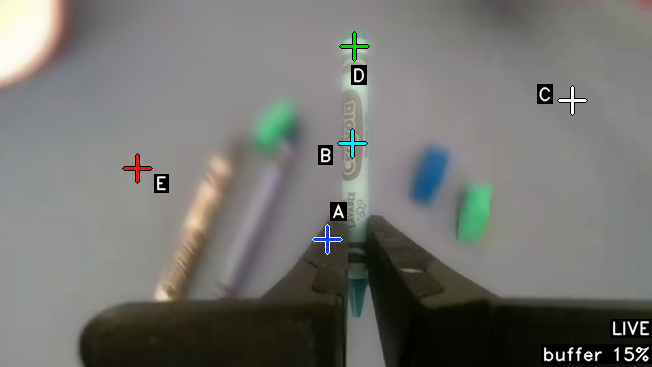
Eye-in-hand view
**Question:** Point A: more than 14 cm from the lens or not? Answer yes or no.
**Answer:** No

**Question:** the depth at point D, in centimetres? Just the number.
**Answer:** 10.6

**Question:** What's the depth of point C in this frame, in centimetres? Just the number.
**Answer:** 15.3

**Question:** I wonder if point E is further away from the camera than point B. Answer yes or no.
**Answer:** Yes

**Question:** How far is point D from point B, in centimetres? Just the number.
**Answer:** 3.1

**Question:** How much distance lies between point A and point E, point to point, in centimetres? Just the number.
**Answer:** 10.9

